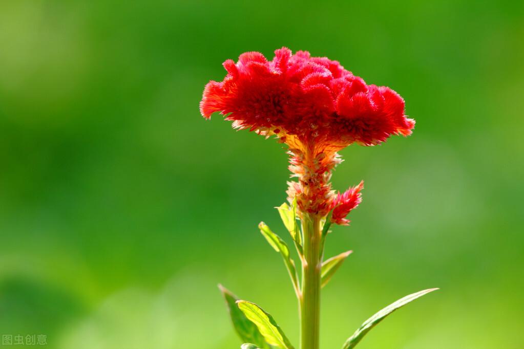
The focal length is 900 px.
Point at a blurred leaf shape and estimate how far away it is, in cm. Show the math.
Position in the image: (283, 252)
Edge pixels: (263, 222), (298, 293)
Span in the image = √((298 - 263)² + (293 - 222)²) = 79 px
Physical span ≈ 2.9 cm
Distance = focal length · physical span / span in the image = 900 · 2.9 / 79 = 33.0 cm
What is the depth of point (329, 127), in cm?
30.1
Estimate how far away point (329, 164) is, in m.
0.32
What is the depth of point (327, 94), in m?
0.30
